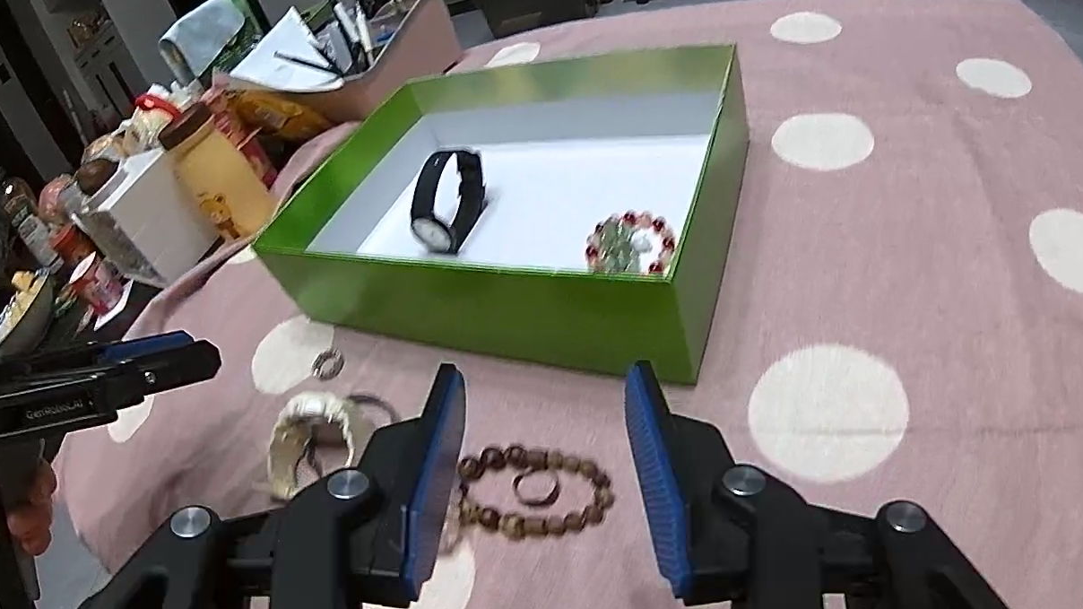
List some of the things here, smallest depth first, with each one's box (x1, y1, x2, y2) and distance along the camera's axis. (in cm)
brown beaded bracelet: [457, 445, 615, 541], 20.8 cm
red beaded bracelet: [585, 211, 677, 275], 31.7 cm
silver ring: [312, 349, 345, 381], 32.9 cm
black wristwatch: [411, 150, 486, 255], 35.9 cm
green box: [255, 45, 749, 384], 36.0 cm
yellow plastic bottle: [159, 103, 274, 240], 46.4 cm

